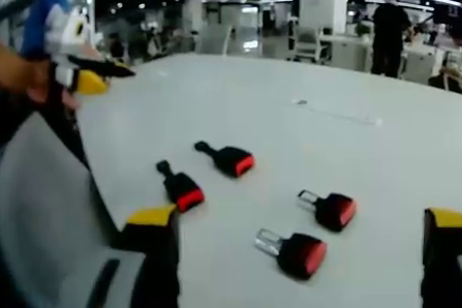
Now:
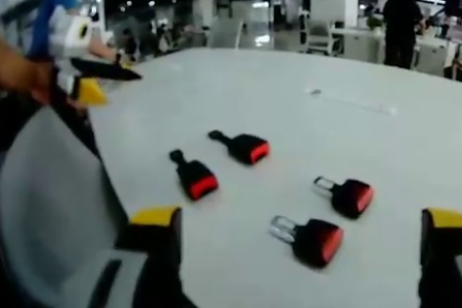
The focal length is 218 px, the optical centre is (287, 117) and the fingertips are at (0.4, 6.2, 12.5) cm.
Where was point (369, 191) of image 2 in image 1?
[352, 205]
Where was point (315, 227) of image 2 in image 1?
[299, 241]
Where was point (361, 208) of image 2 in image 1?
[344, 222]
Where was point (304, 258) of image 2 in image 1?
[288, 270]
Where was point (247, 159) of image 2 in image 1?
[232, 172]
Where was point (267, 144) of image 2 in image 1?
[251, 156]
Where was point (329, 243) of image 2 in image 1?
[312, 256]
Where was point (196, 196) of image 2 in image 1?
[183, 209]
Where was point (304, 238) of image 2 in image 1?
[288, 251]
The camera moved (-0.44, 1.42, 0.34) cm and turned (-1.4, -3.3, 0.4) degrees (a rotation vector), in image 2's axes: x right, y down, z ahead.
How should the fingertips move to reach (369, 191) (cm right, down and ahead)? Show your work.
Match in image 1: (352, 205)
Lens distortion: too large to triangulate
Estimated depth ≈ 27.3 cm
Right of the camera ≈ 11.3 cm
Down from the camera ≈ 10.2 cm
From the fingertips = (right, down, depth) − fingertips = (11.3, 10.2, 27.3) − (0.4, 6.2, 12.5) = (10.9, 4.0, 14.8) cm
Would the fingertips close on that exact spot? no
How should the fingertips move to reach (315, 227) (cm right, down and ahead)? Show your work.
Match in image 1: (299, 241)
Lens distortion: too large to triangulate
Estimated depth ≈ 22.5 cm
Right of the camera ≈ 3.2 cm
Down from the camera ≈ 12.6 cm
From the fingertips = (right, down, depth) − fingertips = (3.2, 12.6, 22.5) − (0.4, 6.2, 12.5) = (2.8, 6.4, 10.0) cm
Would the fingertips close on that exact spot? no
